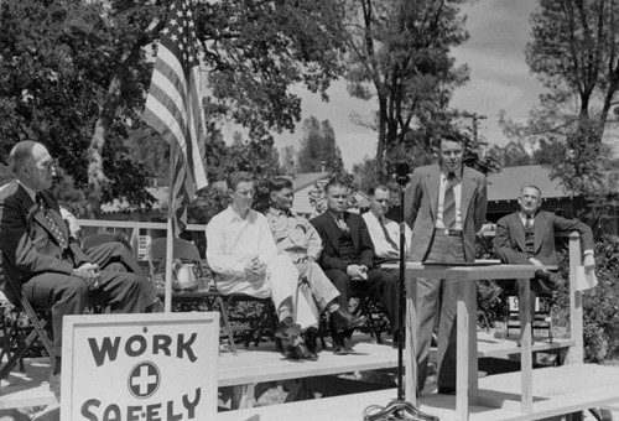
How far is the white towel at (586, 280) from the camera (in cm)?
640.6
